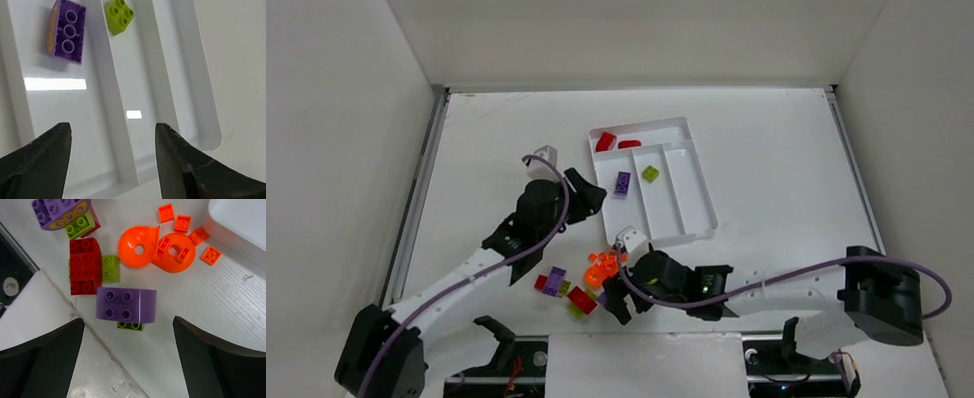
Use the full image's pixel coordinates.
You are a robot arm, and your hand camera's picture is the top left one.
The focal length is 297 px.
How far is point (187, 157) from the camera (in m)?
0.097
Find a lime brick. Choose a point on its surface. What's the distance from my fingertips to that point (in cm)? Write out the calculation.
Where the fingertips would meet: pixel (116, 129), depth ≈ 14.9 cm
Lime brick: pixel (120, 14), depth ≈ 34.2 cm
Forward = object depth − fingertip depth = 34.2 − 14.9 = 19.3 cm
Right of the fingertips ≈ -0.3 cm
Down from the fingertips ≈ -11.1 cm
Distance = √(forward² + right² + down²) = √(19.3² + (-0.3)² + (-11.1)²) = 22.3 cm
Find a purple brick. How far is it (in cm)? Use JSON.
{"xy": [66, 29], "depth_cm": 29.8}
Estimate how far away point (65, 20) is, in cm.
29.3
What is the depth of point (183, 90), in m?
0.426
